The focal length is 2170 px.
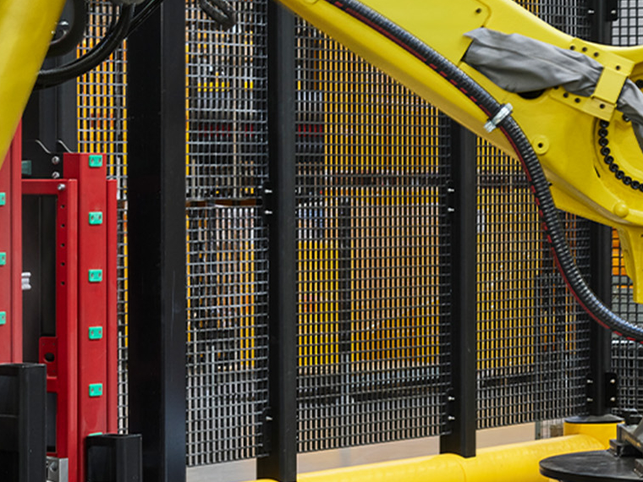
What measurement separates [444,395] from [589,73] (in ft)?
16.6

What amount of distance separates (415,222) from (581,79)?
478cm

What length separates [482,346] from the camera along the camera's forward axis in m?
9.94

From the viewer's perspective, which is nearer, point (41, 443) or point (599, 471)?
point (599, 471)

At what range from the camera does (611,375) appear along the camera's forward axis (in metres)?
10.5

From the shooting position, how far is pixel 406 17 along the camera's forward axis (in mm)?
4740

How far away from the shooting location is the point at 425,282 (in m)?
9.56

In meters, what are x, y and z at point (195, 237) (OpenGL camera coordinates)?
(-0.48, 0.01, -8.29)

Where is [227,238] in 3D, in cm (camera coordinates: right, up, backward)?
(-36, 1, -840)

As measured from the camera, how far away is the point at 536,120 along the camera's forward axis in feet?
15.7

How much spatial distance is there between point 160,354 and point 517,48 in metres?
2.71

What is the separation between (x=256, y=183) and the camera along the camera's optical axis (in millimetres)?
8568

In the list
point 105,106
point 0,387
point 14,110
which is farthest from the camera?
point 105,106

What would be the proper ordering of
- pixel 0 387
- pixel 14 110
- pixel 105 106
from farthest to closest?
pixel 105 106, pixel 0 387, pixel 14 110

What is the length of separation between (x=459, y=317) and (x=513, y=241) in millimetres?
623

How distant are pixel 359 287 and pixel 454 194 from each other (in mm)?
791

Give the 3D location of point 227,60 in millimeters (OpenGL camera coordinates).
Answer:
(-366, 701, -8412)

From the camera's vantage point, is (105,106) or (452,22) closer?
(452,22)

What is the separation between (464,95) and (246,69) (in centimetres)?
382

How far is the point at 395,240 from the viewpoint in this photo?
9384 mm

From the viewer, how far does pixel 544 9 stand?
1019cm

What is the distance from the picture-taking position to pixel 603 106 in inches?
187

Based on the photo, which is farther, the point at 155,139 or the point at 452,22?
the point at 155,139
